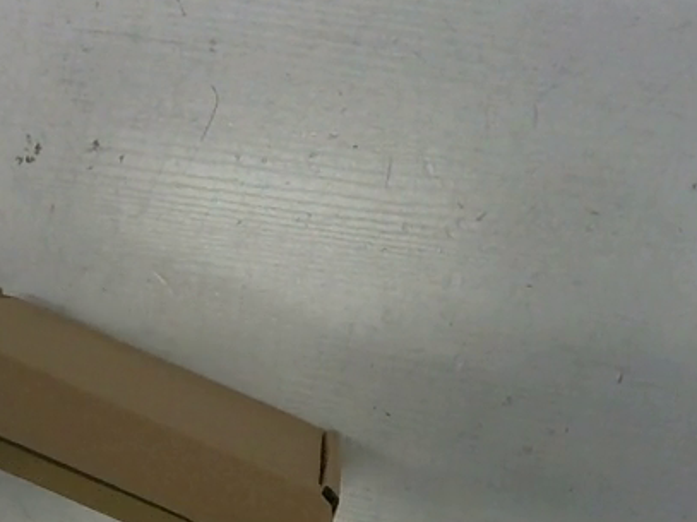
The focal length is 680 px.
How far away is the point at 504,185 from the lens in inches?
9.12

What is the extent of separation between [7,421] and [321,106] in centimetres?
14.3

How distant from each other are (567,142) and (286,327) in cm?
11.4

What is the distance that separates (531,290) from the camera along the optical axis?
23.0 cm

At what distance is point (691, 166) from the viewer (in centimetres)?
22.7

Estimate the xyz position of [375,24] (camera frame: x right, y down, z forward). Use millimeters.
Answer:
(9, -81, 237)

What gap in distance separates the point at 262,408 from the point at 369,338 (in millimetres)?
44

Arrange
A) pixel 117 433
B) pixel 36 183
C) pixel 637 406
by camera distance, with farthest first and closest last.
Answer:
pixel 36 183 > pixel 637 406 > pixel 117 433

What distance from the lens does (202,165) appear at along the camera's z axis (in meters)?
0.241

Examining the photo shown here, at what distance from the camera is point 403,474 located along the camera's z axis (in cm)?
23.2

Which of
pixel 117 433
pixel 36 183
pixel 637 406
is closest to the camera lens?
pixel 117 433

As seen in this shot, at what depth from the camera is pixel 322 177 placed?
9.33 inches

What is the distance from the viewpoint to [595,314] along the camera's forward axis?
228 millimetres

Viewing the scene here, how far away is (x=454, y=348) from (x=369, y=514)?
0.215 ft

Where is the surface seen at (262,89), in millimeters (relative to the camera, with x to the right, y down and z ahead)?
(-30, -60, 240)

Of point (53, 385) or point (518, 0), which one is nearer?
point (53, 385)

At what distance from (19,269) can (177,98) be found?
3.43 inches

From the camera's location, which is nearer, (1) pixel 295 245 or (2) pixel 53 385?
(2) pixel 53 385

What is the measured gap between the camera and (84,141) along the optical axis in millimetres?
245

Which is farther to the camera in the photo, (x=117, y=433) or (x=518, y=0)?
(x=518, y=0)

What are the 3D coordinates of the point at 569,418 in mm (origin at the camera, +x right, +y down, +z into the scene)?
(74, 53, 228)

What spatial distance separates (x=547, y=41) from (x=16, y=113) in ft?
0.629

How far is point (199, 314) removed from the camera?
0.240 meters
